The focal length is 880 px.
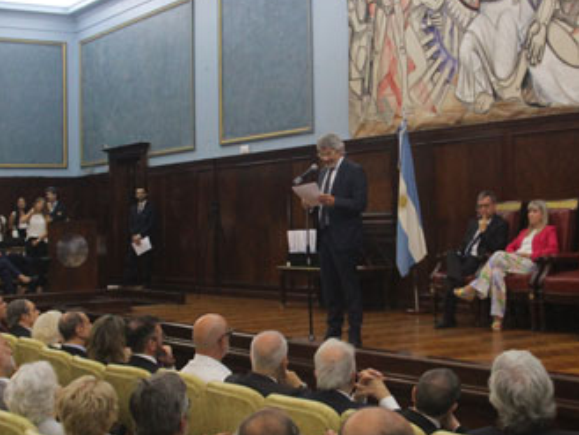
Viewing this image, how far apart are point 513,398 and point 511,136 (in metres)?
5.36

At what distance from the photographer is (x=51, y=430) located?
3331mm

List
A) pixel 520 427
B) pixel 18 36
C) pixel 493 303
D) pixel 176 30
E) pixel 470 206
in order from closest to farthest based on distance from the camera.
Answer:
pixel 520 427, pixel 493 303, pixel 470 206, pixel 176 30, pixel 18 36

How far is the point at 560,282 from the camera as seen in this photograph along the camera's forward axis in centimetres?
615

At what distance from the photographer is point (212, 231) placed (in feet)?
39.0

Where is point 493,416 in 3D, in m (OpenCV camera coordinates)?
(1.04, 1.01, 4.40)

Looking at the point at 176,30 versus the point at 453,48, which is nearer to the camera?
the point at 453,48

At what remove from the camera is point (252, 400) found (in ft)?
10.2

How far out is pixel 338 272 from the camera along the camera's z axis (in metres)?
5.78

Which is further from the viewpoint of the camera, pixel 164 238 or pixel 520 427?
pixel 164 238

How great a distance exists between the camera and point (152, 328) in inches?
176

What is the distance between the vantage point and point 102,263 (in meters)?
12.2

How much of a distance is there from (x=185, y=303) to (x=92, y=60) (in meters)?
6.14

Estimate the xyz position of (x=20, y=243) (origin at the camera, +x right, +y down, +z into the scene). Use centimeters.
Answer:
(-392, 39, 1314)

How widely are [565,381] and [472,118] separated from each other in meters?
4.27

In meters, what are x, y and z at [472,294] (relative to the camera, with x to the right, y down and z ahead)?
(1.39, 0.59, 6.62)

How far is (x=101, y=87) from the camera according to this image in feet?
48.3

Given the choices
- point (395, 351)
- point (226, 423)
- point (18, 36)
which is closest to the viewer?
point (226, 423)

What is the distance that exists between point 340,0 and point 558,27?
3201mm

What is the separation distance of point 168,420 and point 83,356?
2.13 meters

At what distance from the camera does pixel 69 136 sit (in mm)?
15505

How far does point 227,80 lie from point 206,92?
2.01 feet
